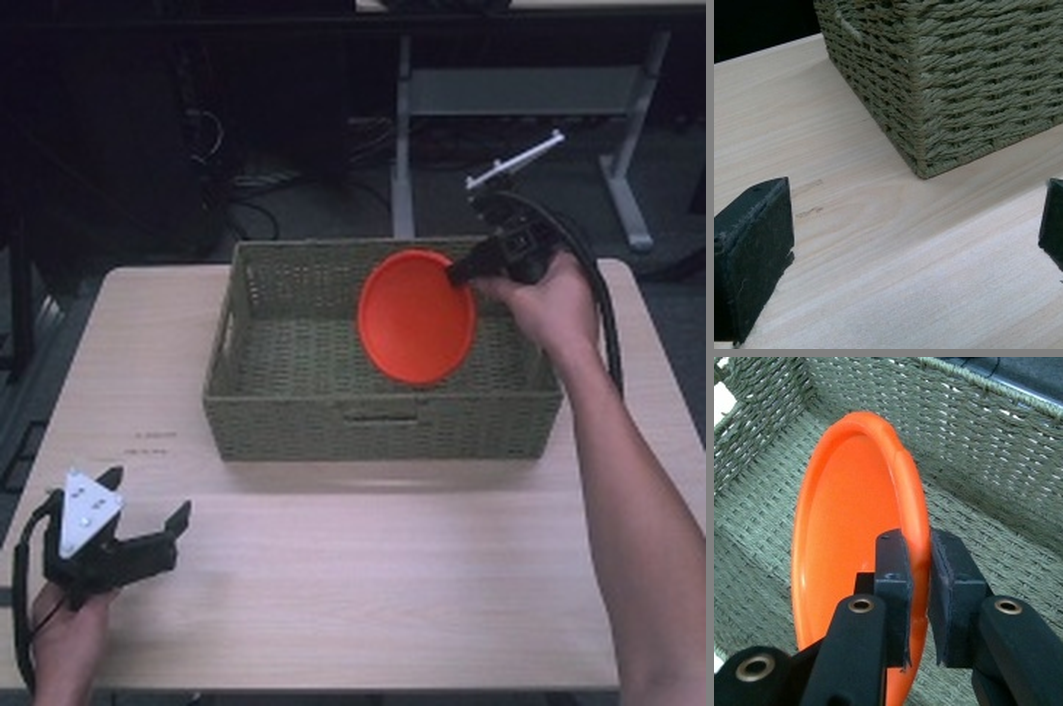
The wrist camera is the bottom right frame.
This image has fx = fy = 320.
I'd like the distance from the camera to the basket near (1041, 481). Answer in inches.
That's 10.1 in.
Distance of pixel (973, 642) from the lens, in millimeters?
77 mm, roughly.
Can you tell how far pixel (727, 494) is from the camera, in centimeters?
Estimated at 34.4 cm.
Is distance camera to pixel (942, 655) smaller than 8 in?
yes
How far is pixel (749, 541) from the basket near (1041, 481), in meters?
~0.279 m
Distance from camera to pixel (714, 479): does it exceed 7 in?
yes
